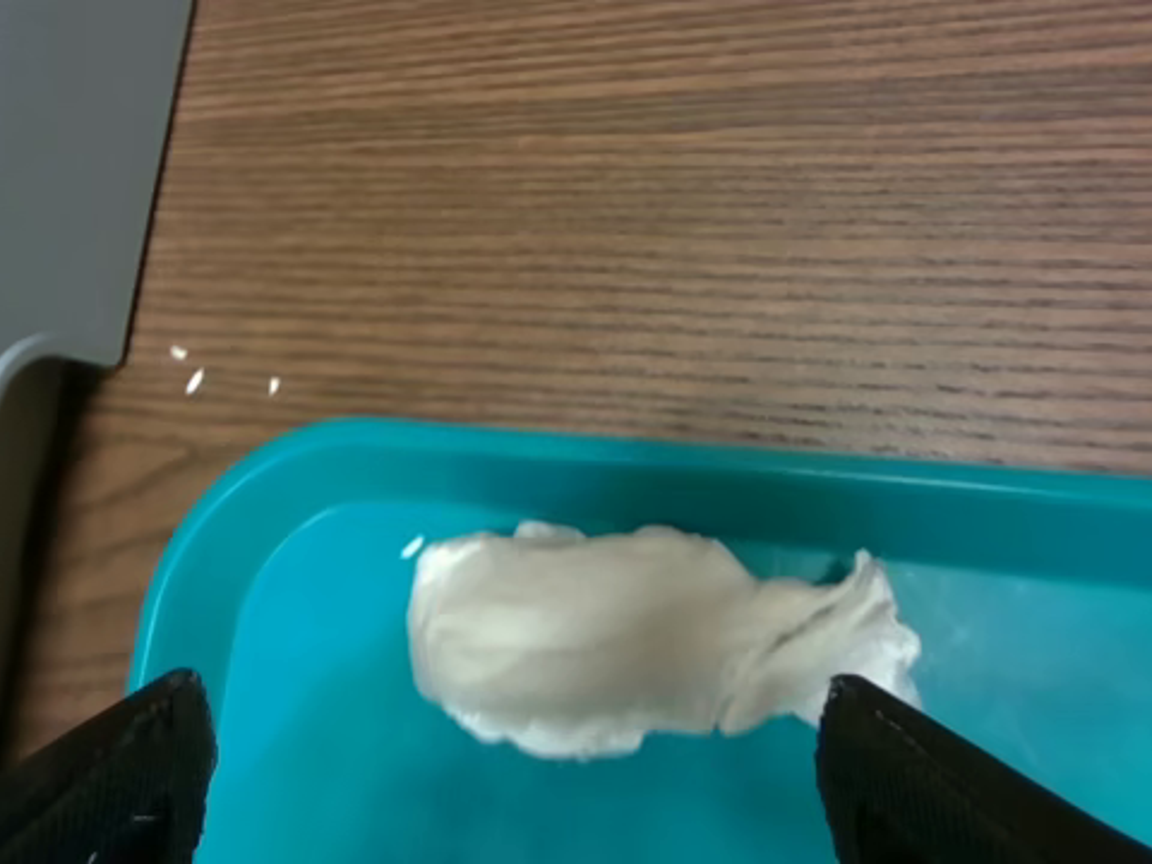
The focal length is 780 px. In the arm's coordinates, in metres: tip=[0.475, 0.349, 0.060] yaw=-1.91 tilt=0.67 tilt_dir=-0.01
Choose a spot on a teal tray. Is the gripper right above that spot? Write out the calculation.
Teal tray: pixel (1090, 586)
Going straight down, the gripper lands at: (572, 677)
Offset right in the image: about 0.090 m
Offset up in the image: about 0.016 m
Image right, in the arm's axes = (cos(yaw), sin(yaw)) = (cos(-1.91), sin(-1.91)) = (-0.333, -0.943)
Image up, in the arm's axes = (-sin(yaw), cos(yaw)) = (0.943, -0.333)
Move = offset right * image right + offset up * image up = 0.090 * (-0.333, -0.943) + 0.016 * (0.943, -0.333) = (-0.015, -0.090) m
Target = tip + move = (0.475, 0.349) + (-0.015, -0.090) = (0.460, 0.259) m
Distance to move = sqrt((-0.015)^2 + (-0.090)^2) = 0.091 m
Lined up (within 0.02 m)? 0.091 >= 0.02, so no
